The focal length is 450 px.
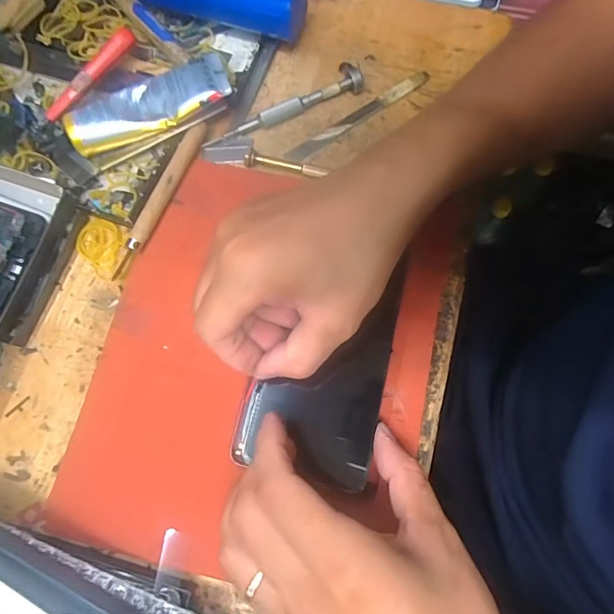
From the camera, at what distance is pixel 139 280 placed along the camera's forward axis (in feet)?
0.969

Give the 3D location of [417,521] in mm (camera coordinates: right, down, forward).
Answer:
(52, 101, 211)

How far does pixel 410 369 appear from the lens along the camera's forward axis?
0.278 m

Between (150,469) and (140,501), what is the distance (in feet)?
0.060

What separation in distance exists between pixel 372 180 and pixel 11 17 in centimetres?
33.1

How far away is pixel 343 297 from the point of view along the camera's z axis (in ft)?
0.702

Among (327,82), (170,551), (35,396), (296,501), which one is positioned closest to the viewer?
(296,501)

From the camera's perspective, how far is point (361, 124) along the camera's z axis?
332mm

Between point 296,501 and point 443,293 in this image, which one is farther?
point 443,293

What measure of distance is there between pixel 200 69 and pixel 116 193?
0.104 m

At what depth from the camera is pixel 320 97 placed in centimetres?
33.1

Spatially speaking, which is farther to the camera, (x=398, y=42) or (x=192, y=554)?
(x=398, y=42)

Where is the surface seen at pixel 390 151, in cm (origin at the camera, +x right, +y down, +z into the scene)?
(4.2, -7.7, 22.2)

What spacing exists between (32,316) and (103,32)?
22.2 centimetres

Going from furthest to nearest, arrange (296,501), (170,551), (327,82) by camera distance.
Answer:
(327,82) → (170,551) → (296,501)

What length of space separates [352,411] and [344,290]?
35.9 centimetres

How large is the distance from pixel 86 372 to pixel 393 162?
0.225 meters

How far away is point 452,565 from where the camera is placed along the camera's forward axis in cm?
19.8

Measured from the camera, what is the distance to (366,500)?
10.00 inches

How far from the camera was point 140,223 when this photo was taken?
294 millimetres

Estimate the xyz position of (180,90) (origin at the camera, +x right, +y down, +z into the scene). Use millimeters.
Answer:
(-86, -147, 303)

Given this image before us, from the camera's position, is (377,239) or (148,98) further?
(148,98)

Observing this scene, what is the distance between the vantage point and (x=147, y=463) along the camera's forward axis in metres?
0.270
